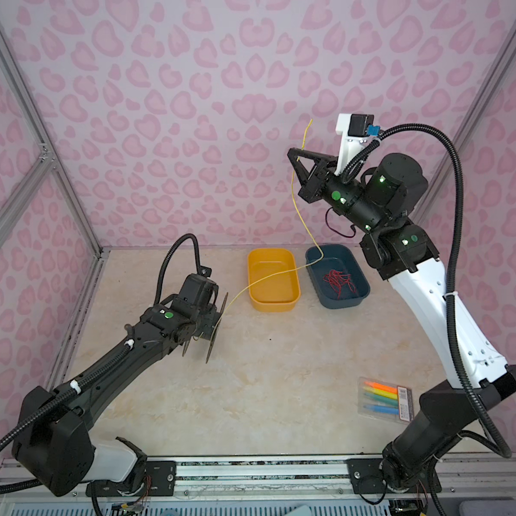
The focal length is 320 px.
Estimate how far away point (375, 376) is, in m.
0.907
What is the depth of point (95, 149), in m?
0.966
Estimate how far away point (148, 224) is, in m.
1.189
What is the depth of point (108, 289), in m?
1.122
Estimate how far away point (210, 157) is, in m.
0.996
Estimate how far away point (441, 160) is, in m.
0.998
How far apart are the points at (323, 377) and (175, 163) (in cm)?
78.0
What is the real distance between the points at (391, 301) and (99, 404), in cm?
94.8
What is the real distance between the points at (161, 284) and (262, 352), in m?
0.456
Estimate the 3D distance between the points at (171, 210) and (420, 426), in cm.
93.3
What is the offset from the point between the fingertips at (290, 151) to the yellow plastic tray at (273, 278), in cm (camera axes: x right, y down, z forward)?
-0.8, 23.3, 19.7
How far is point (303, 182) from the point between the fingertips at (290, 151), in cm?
6.6
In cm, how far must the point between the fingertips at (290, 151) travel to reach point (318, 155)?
6.7
